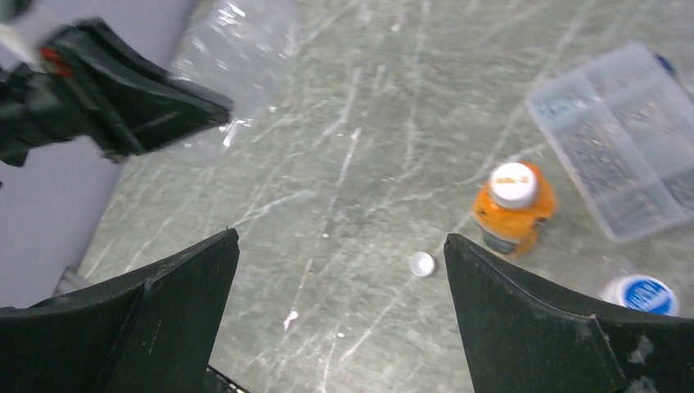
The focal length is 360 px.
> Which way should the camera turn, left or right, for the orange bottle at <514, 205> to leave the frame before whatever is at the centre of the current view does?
left
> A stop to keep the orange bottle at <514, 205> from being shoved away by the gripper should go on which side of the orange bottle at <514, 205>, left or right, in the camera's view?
right
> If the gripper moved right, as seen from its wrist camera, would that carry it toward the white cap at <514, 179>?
yes
